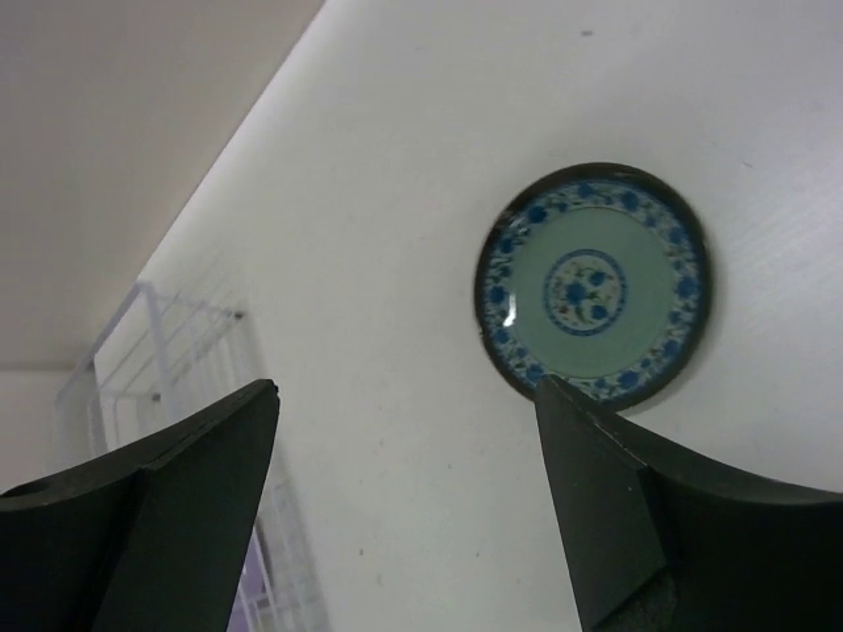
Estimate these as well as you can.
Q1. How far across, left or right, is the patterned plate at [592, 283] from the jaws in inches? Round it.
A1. right 4 inches

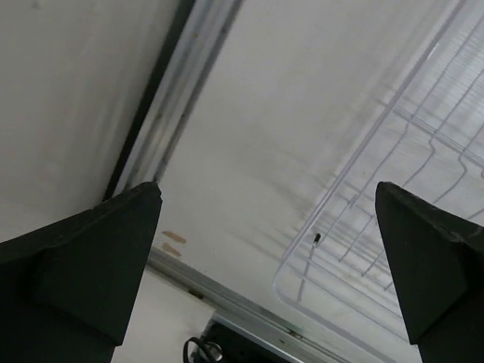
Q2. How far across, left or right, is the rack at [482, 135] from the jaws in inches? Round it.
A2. right 8 inches

